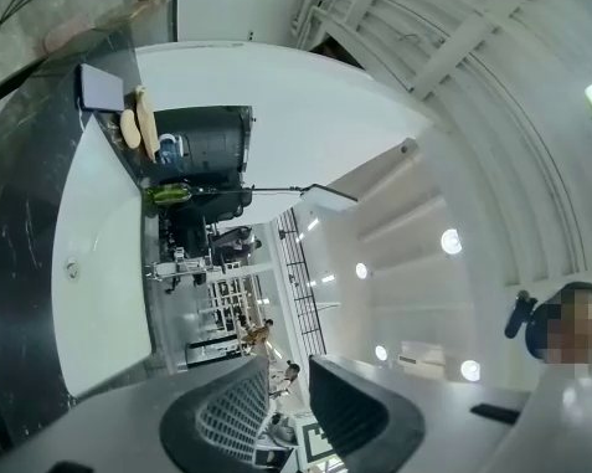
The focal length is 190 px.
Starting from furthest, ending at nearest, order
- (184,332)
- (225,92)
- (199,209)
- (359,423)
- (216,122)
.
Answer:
(184,332) → (199,209) → (216,122) → (225,92) → (359,423)

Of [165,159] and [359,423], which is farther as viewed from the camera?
[165,159]

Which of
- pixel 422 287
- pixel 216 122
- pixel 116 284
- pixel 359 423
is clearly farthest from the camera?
pixel 422 287

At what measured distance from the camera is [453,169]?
125.8 cm

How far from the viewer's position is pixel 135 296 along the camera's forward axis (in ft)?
1.172

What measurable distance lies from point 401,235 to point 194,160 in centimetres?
477.6

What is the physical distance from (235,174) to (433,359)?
5513 mm

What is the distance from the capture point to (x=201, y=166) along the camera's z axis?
1443 millimetres

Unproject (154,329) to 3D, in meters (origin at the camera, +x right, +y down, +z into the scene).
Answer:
(-0.371, 0.233, 0.377)

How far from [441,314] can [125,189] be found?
16.941ft

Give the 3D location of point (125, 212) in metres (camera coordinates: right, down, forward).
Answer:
(-0.445, -0.077, 0.393)

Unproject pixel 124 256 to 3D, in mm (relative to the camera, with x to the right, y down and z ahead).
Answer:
(-416, 35, 356)

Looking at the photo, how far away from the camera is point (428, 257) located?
3852mm

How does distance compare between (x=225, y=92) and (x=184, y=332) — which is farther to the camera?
(x=184, y=332)

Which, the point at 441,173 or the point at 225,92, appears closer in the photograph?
the point at 225,92

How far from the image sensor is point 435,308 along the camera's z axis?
357.1 centimetres

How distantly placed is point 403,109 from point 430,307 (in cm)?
429.7

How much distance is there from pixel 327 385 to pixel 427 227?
16.101 feet

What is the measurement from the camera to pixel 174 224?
1.501 m

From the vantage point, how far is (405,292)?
4318 millimetres

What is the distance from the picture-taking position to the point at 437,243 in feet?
12.071

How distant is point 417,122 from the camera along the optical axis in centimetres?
130.5

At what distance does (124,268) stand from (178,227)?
1341 millimetres
